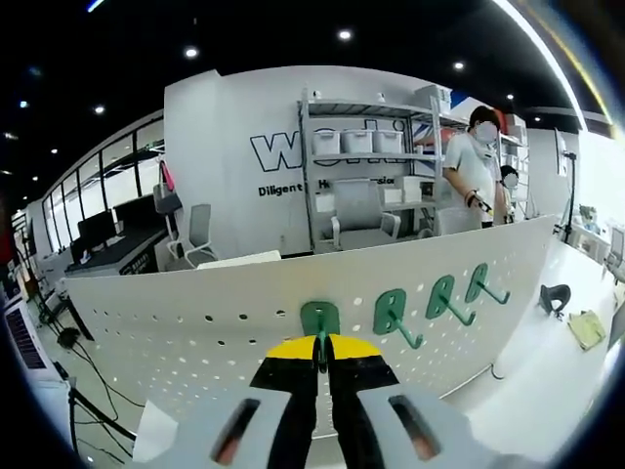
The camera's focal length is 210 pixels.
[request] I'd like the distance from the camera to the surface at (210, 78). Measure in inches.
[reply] Roughly 64.8 in.
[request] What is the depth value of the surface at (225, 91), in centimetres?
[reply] Roughly 183.0 cm.
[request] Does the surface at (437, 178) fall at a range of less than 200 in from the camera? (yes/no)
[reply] Yes.
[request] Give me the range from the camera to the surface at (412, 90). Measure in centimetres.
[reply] Roughly 220.6 cm.
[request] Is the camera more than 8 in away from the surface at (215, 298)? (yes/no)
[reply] No.
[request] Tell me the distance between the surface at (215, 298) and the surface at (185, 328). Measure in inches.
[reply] Roughly 1.8 in.
